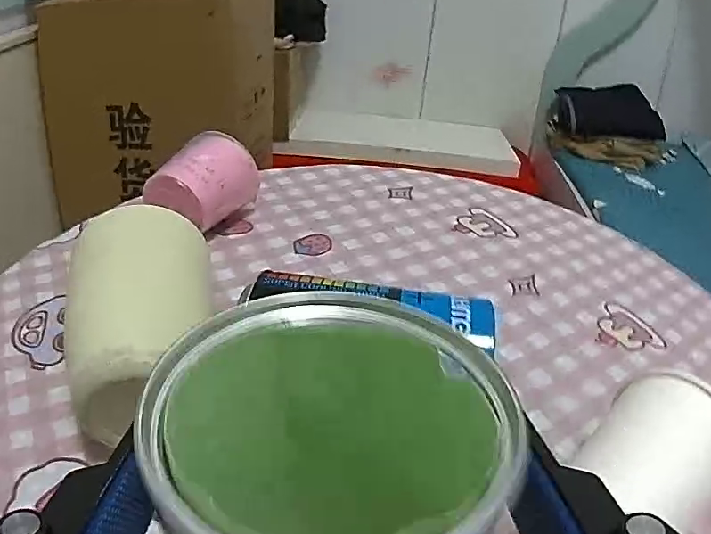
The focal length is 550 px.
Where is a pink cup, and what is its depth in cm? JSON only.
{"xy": [206, 181], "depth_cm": 37.7}
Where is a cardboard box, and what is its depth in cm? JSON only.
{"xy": [142, 69], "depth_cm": 96.9}
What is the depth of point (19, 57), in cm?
93.5
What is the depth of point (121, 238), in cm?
25.0
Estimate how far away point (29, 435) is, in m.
0.238
